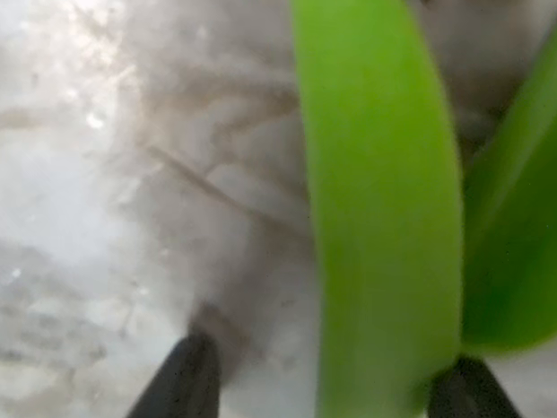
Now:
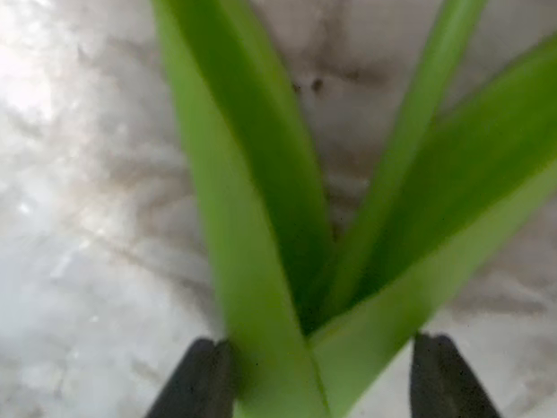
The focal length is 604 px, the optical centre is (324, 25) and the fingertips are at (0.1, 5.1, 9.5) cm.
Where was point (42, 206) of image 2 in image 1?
[112, 120]
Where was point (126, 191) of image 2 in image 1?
[203, 108]
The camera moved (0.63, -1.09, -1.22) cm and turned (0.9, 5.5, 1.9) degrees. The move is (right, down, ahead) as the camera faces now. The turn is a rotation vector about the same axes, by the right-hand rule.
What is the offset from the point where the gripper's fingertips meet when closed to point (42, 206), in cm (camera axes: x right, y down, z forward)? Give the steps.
In image 1: (112, 120)
Lens distortion: small, but non-square pixels can throw off triangulation
Depth ≈ 8.9 cm
Right of the camera ≈ -4.2 cm
Down from the camera ≈ 2.5 cm
Offset = (right, down, depth) - fingertips = (-4.2, 2.5, 8.9) - (0.1, 5.1, 9.5) = (-4.3, -2.6, -0.6) cm
Would closing now pinch that exact spot? no
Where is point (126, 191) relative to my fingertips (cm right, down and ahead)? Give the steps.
In image 1: (203, 108)
Lens distortion: small, but non-square pixels can throw off triangulation
Depth ≈ 9.0 cm
Right of the camera ≈ -2.9 cm
Down from the camera ≈ 2.3 cm
Offset = (right, down, depth) - fingertips = (-2.9, 2.3, 9.0) - (0.1, 5.1, 9.5) = (-3.0, -2.8, -0.5) cm
Would closing now pinch that exact spot? no
